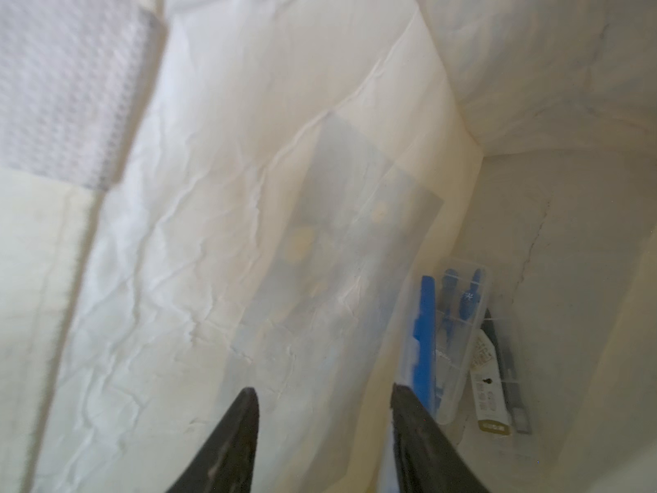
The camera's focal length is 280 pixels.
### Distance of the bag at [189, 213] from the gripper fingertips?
72 mm, roughly.

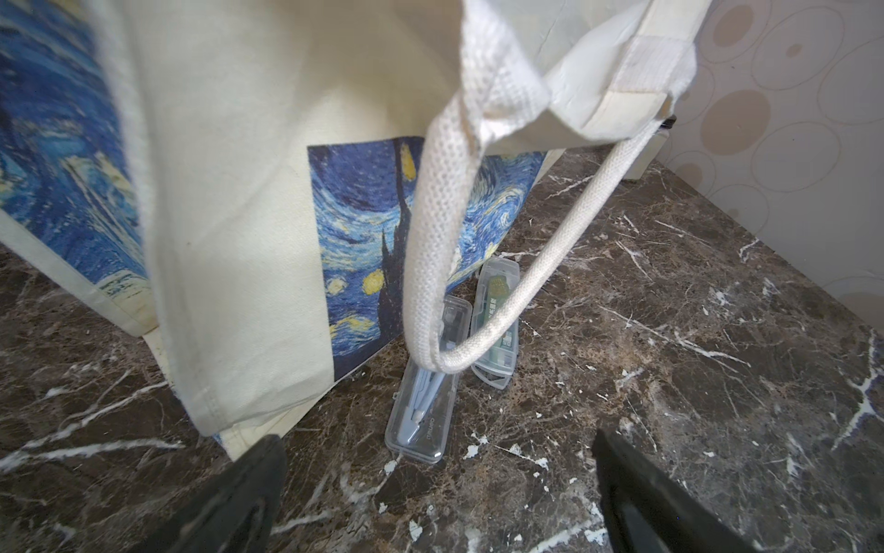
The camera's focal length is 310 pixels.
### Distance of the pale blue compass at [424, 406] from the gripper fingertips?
154 mm, roughly.

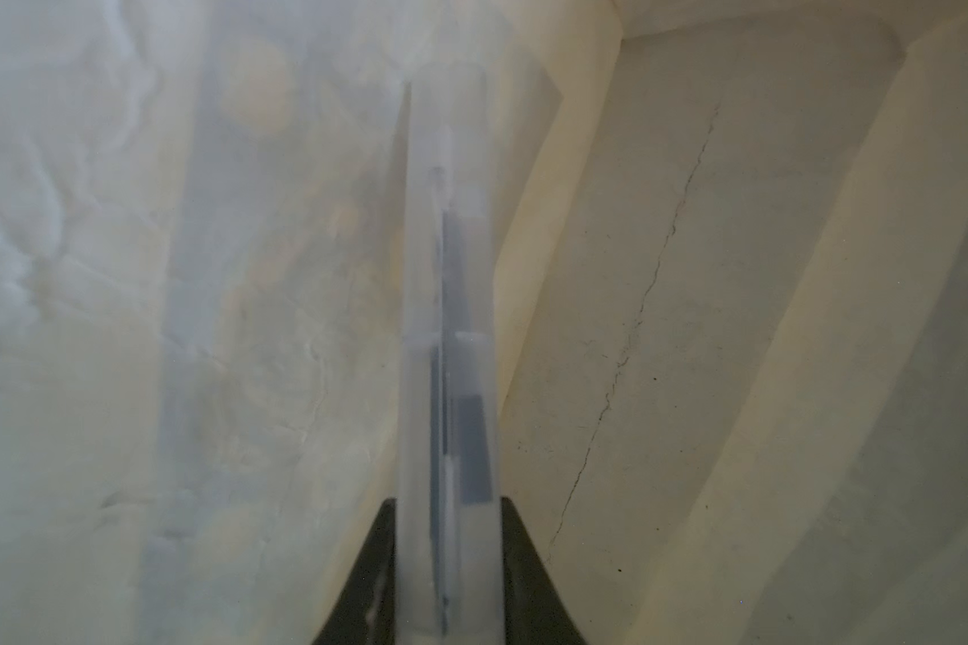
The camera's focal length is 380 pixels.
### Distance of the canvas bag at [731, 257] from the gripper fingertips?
191 mm, roughly.

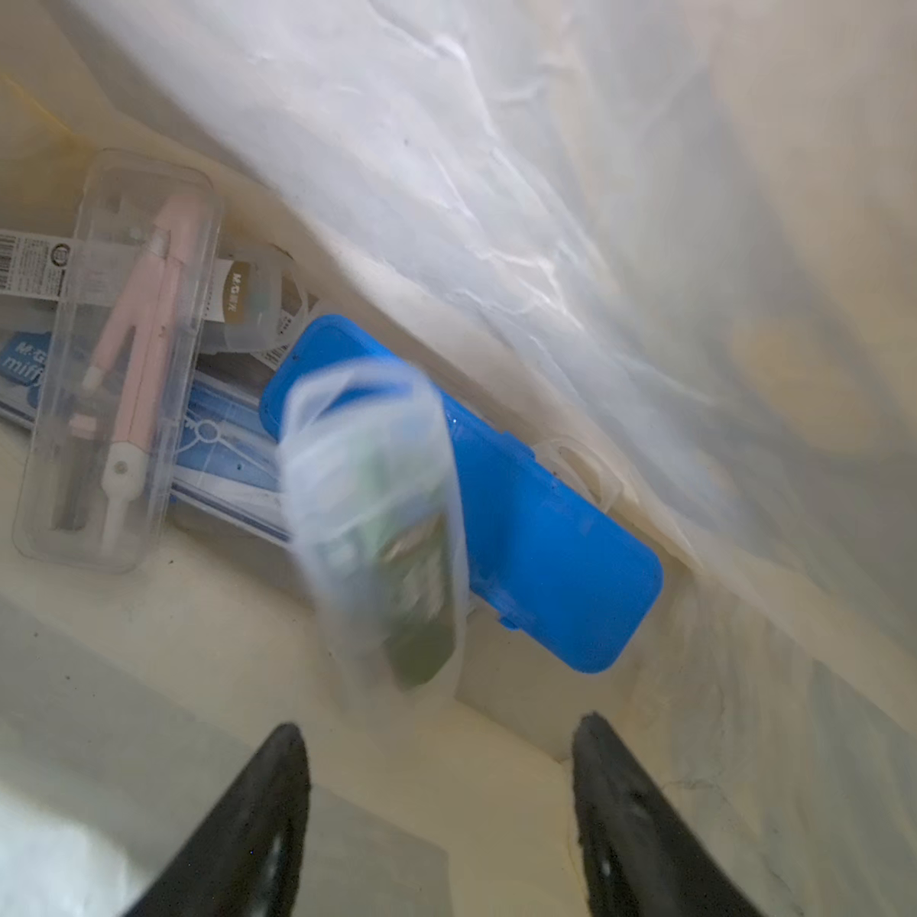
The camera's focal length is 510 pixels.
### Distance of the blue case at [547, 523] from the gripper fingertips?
103 mm, roughly.

